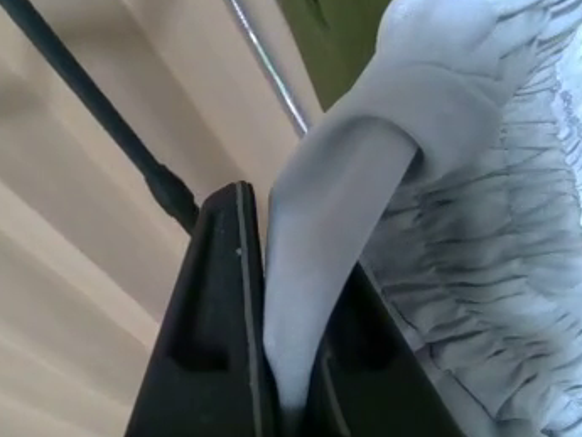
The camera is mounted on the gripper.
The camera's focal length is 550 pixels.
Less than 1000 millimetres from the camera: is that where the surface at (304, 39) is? yes
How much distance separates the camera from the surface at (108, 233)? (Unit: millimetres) 806 millimetres
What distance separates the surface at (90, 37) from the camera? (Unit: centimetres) 59.6 centimetres
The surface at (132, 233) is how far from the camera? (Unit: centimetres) 82.7 centimetres
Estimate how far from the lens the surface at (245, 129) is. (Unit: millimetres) 730 millimetres
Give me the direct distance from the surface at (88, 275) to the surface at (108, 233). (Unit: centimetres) 9.4 centimetres
